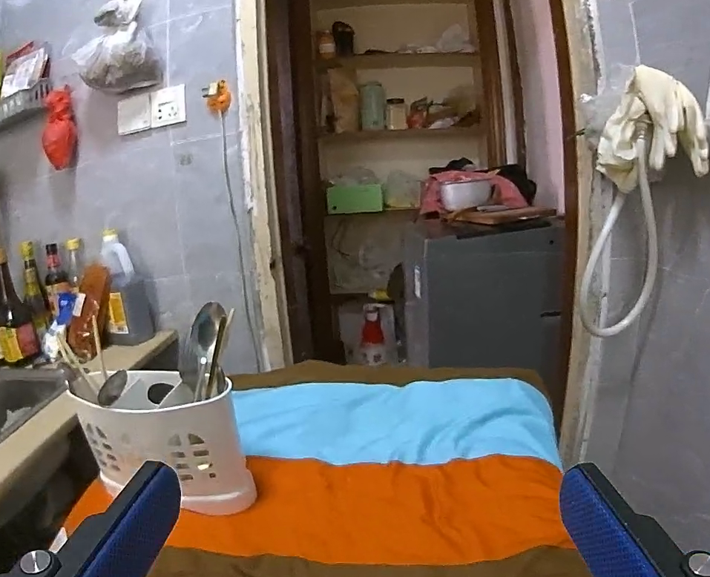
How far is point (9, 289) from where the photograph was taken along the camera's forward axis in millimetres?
795

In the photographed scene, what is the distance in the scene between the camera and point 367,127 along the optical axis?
2082mm

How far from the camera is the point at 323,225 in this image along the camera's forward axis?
6.925 ft

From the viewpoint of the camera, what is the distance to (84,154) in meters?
0.904

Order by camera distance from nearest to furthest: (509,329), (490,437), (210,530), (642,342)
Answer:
(210,530)
(490,437)
(642,342)
(509,329)

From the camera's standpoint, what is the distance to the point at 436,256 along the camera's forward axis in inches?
49.85

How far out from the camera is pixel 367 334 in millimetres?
1908

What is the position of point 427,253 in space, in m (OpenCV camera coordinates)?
(0.202, -0.100, 1.264)

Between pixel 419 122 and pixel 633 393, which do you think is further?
pixel 419 122

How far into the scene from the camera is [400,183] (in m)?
2.163

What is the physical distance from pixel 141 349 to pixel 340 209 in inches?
51.86

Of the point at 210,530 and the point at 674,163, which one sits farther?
the point at 674,163

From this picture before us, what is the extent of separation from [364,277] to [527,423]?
1.692 meters

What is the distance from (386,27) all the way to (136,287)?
5.974ft

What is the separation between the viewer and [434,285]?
128.5cm

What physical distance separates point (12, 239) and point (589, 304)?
4.709 ft

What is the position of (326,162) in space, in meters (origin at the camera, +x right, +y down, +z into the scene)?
(-0.142, -0.620, 2.171)

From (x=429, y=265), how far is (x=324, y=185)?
984 millimetres

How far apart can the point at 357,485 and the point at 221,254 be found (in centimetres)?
65.0

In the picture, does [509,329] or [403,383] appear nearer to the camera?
[403,383]

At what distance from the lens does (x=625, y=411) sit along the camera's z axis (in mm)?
935

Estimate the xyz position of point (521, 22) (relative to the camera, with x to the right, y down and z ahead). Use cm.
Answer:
(68.4, -114.2, 160.0)

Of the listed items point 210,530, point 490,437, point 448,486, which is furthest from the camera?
point 490,437
